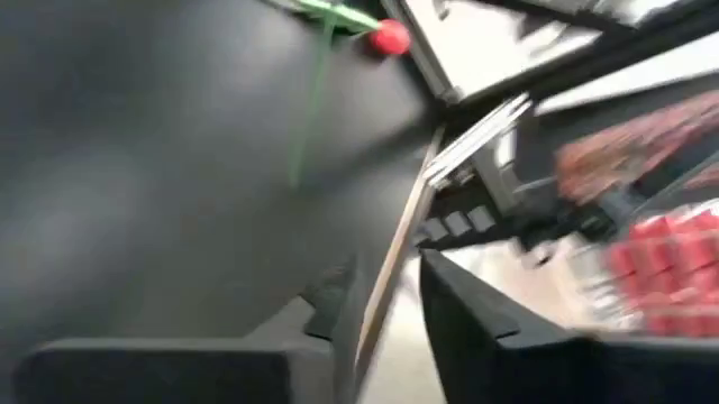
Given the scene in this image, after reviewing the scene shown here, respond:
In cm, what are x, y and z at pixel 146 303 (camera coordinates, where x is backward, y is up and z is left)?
(-18.7, -5.1, 11.2)

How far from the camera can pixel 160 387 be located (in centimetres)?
3.5

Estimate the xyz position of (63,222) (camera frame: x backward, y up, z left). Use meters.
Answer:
(-0.170, -0.008, 0.141)

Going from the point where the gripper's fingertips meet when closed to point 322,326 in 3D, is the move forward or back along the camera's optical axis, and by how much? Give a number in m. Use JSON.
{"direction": "back", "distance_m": 0.047}

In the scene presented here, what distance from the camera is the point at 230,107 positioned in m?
0.255

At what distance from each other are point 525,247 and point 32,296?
2.104 feet

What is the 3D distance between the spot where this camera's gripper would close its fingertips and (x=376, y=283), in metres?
0.222

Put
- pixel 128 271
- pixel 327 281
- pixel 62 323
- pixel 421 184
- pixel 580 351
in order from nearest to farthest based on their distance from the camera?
pixel 580 351 < pixel 327 281 < pixel 62 323 < pixel 128 271 < pixel 421 184

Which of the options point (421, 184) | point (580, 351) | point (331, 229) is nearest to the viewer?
point (580, 351)

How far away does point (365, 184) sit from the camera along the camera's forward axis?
34.6cm

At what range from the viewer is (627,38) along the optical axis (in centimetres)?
38.4

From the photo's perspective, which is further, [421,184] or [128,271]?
[421,184]

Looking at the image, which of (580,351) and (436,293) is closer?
(580,351)

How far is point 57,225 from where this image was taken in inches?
6.61

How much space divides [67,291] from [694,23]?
1.788 ft

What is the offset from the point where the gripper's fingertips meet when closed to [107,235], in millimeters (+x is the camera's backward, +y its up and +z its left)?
(-72, 4, 138)

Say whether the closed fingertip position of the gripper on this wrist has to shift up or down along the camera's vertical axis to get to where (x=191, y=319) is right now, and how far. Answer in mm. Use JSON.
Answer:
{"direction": "down", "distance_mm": 45}

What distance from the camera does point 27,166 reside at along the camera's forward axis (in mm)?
165

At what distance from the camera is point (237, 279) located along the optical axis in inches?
8.98

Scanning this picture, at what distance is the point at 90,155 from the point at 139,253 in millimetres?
56

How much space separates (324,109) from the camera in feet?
1.077

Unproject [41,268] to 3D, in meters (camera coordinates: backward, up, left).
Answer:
(-0.160, -0.028, 0.143)

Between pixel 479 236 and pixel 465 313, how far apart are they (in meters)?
0.598

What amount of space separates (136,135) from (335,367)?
0.658ft

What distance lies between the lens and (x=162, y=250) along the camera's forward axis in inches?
7.85

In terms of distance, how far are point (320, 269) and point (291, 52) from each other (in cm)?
18.7

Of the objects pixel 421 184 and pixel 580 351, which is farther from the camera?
pixel 421 184
